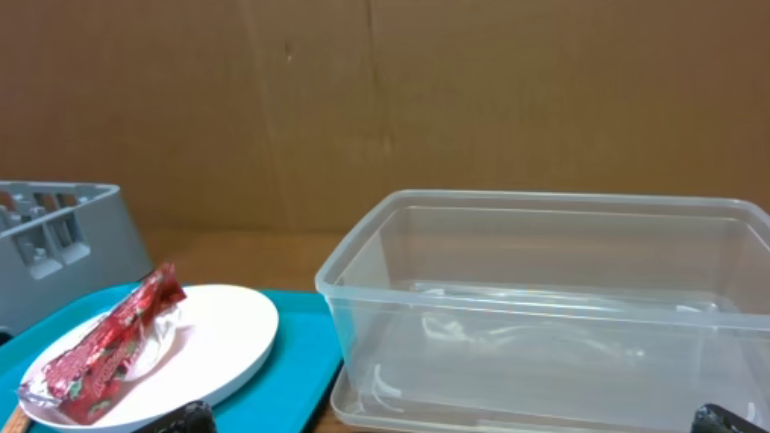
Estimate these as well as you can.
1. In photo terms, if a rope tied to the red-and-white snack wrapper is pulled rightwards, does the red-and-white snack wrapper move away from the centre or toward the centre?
toward the centre
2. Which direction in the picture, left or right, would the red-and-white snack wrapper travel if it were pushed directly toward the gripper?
right
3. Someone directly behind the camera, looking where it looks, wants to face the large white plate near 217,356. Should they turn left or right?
left
